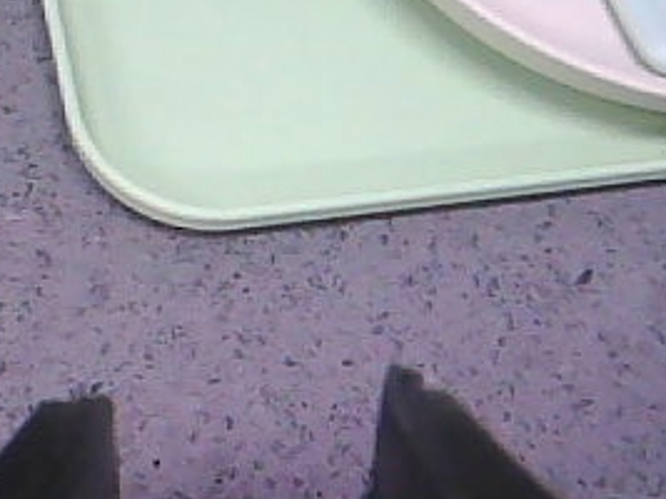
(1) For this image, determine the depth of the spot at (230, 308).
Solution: About 285 mm from the camera.
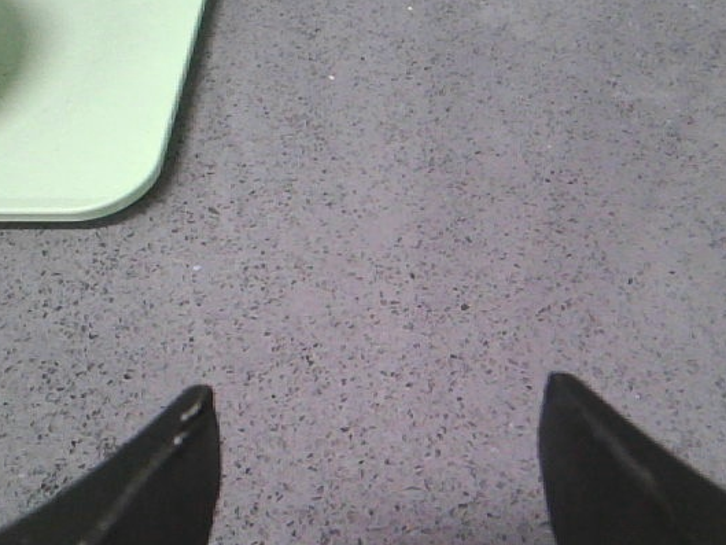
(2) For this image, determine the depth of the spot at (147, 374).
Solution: About 268 mm from the camera.
